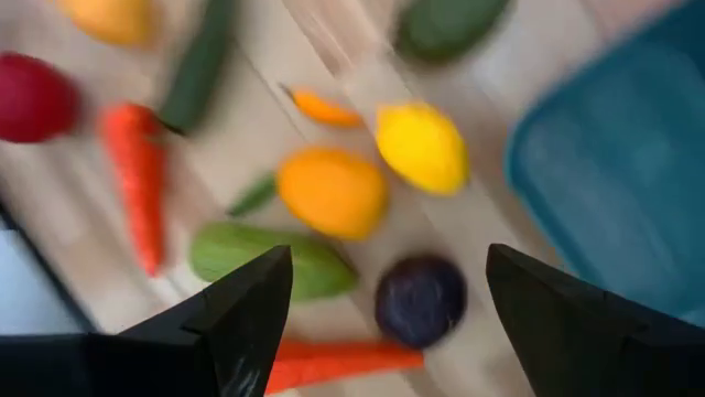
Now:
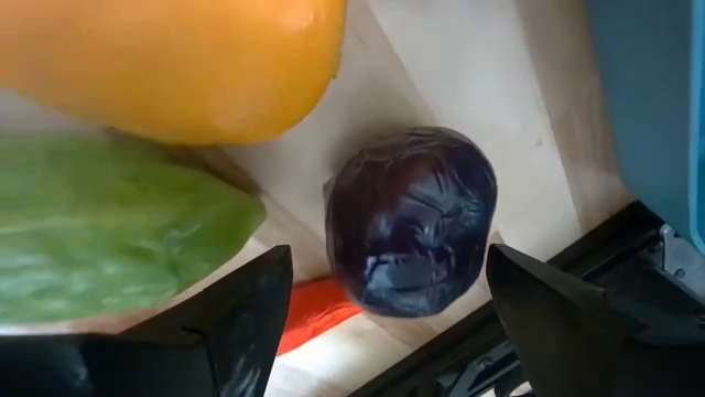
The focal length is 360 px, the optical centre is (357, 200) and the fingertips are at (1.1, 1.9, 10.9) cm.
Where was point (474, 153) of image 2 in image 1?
[449, 268]
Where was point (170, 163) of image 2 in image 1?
[323, 248]
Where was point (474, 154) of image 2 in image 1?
[449, 269]
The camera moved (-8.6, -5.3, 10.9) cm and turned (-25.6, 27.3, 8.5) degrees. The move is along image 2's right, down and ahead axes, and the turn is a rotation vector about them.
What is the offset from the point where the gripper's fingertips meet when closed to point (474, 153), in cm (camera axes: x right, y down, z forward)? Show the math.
In image 1: (449, 268)
Lens distortion: small
With the camera's turn undone = (449, 268) rotated by (25.6, -27.3, -8.5) degrees = (268, 100)
Parallax in x = 268 - 474 = -206 px
Pixels from centre = 268 - 357 = -89 px
Depth = (focal length · move right - pixels from centre · move ahead) / parallax = (360 · (-8.6) - (-89) · 10.9) / (-206) = (-3096 - (-970.1)) / (-206) = -2125.9 / (-206) = 10.3 cm
Right of the camera = (x - centre x) · depth / focal length = (474 - 357) · 10.3 / 360 = 3.3 cm
Down from the camera = (y - centre y) · depth / focal length = (153 - 200) · 10.3 / 360 = -1.3 cm
Offset = (right, down, depth) - fingertips = (3.3, -1.3, 10.3) - (1.1, 1.9, 10.9) = (2.2, -3.2, -0.6) cm
Between the fingers? no
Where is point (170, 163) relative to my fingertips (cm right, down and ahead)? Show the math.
In image 1: (323, 248)
Lens distortion: small
With the camera's turn undone = (323, 248) rotated by (25.6, -27.3, -8.5) degrees = (113, 95)
Parallax in y = 95 - 163 = -68 px
Pixels from centre = 95 - 200 = -105 px
Depth = (focal length · move down - pixels from centre · move ahead) / parallax = (360 · (-5.3) - (-105) · 10.9) / (-68) = (-1908 - (-1144.5)) / (-68) = -763.5 / (-68) = 11.2 cm
Right of the camera = (x - centre x) · depth / focal length = (170 - 357) · 11.2 / 360 = -5.8 cm
Down from the camera = (y - centre y) · depth / focal length = (163 - 200) · 11.2 / 360 = -1.2 cm
Offset = (right, down, depth) - fingertips = (-5.8, -1.2, 11.2) - (1.1, 1.9, 10.9) = (-6.9, -3.1, 0.3) cm
Between the fingers? no
